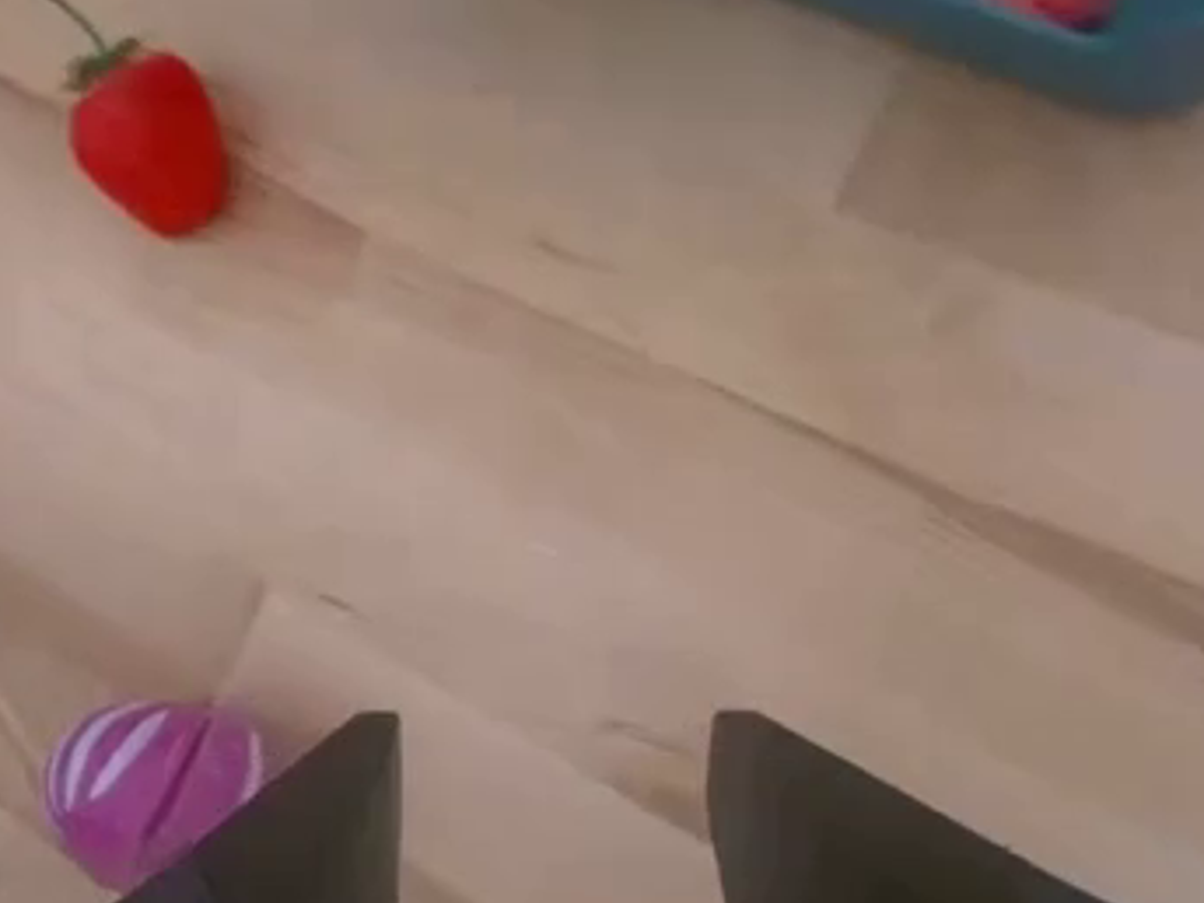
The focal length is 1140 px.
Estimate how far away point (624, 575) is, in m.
0.260
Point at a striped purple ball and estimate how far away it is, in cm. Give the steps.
Pixel: (152, 778)
Edge pixels: (60, 839), (236, 711)
Size in the image = sqrt((236 - 60)^2 + (839 - 711)^2) = 218 px
Actual size: about 4.8 cm
Depth = focal length * actual size / size in the image = 1140 * 4.8 / 218 = 25.1 cm
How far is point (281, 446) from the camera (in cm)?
29.3
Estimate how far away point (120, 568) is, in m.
0.307
